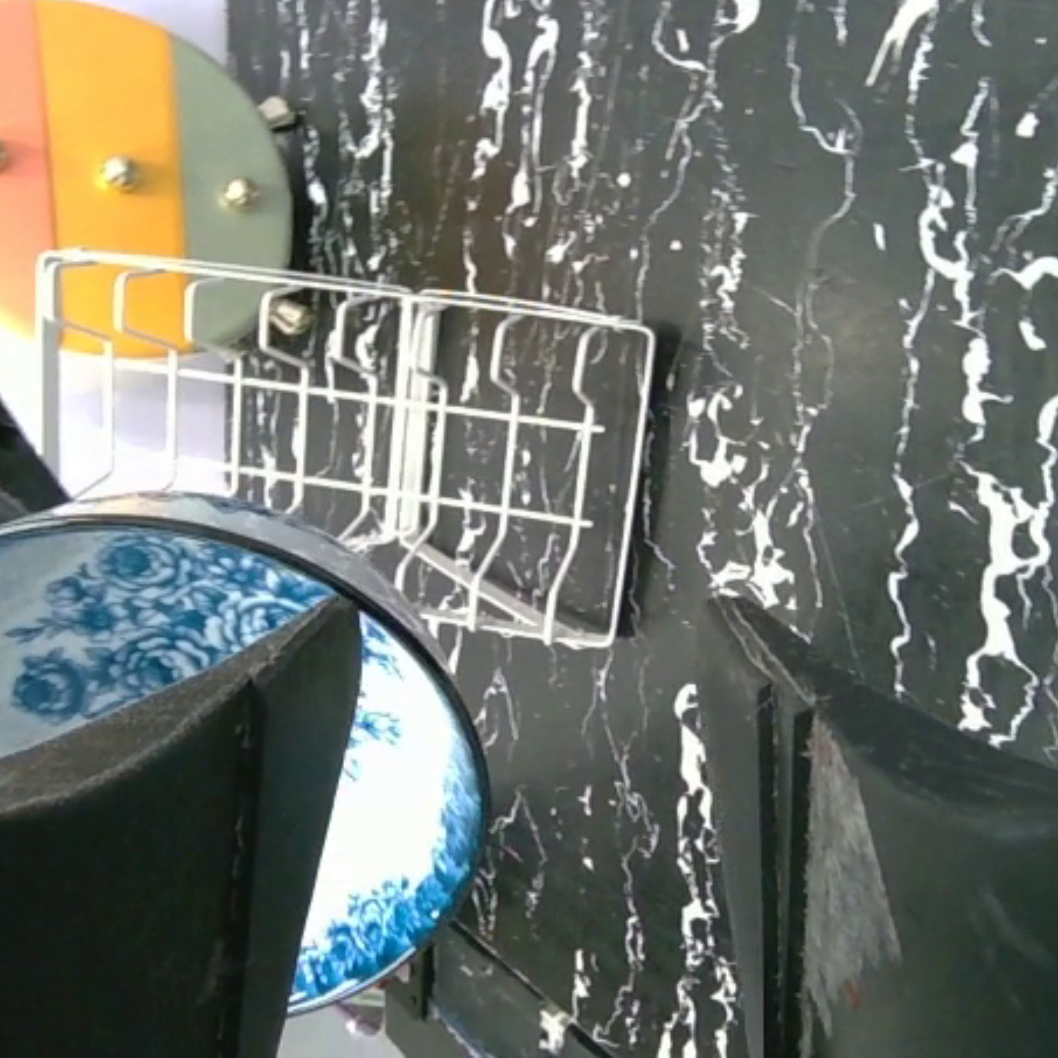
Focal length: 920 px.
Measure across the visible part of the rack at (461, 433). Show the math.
Real size ≈ 30.7 cm
Opposite edges: (40, 406), (638, 485)
Size in pixels = √((638 - 40)² + (485 - 406)²) = 603 px
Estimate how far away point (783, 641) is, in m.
0.119
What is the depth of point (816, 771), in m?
0.085
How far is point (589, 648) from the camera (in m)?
0.473
